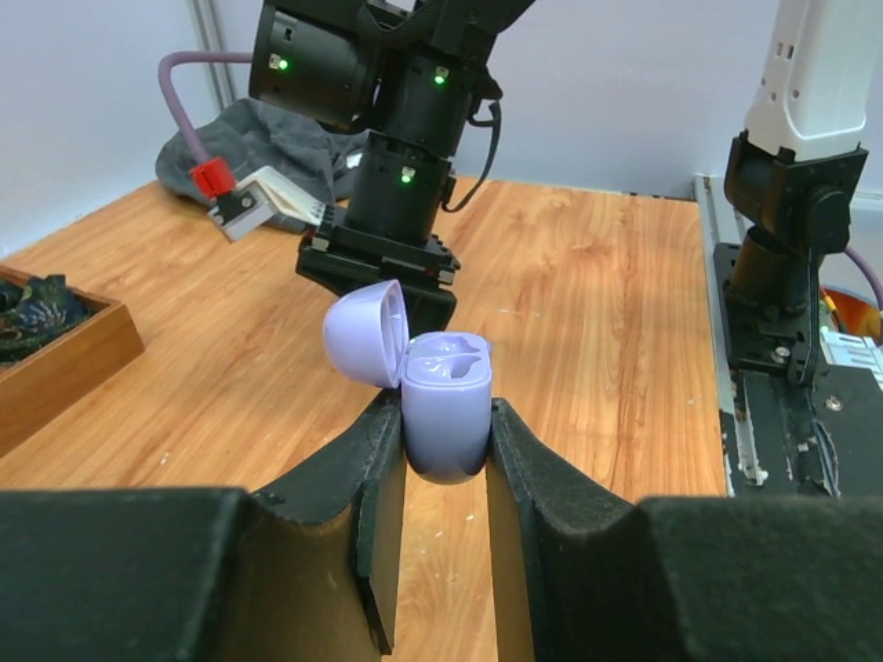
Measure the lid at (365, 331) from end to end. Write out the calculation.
True span ~ 2.2 cm
Endpoints: (359, 289), (374, 385)
Span in the image = sqrt((374 - 359)**2 + (385 - 289)**2) = 97 px
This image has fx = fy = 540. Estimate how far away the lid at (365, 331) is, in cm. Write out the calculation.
Distance from the camera = focal length * true span / span in the image = 540 * 2.2 / 97 = 12.2 cm
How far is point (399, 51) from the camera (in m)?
0.292
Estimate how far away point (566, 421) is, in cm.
37.8
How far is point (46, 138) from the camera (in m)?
0.614
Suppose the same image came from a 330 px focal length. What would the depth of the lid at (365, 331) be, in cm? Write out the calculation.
Distance from the camera = focal length * true span / span in the image = 330 * 2.2 / 97 = 7.5 cm
